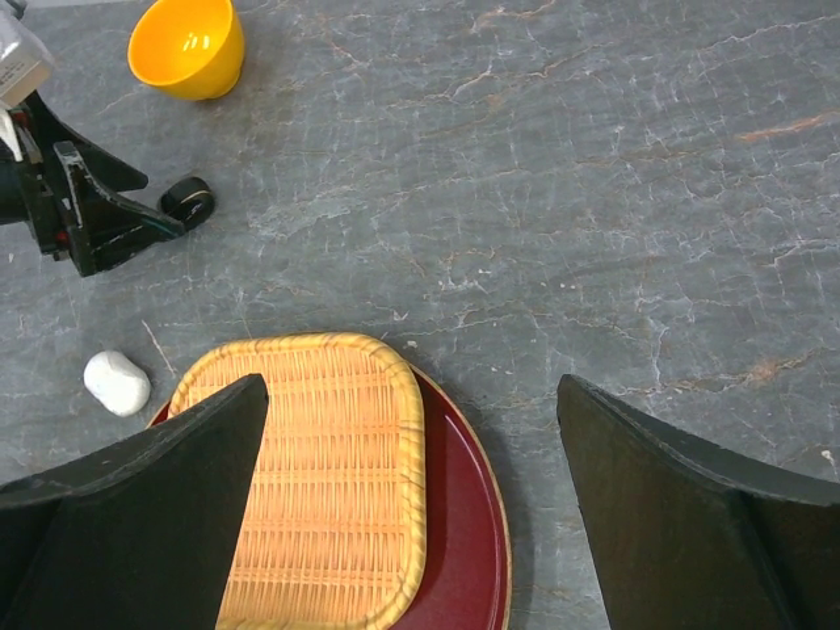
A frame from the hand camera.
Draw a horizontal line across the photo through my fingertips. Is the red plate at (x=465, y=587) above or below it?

below

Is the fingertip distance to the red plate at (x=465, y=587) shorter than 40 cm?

yep

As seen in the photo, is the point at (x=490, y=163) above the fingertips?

yep

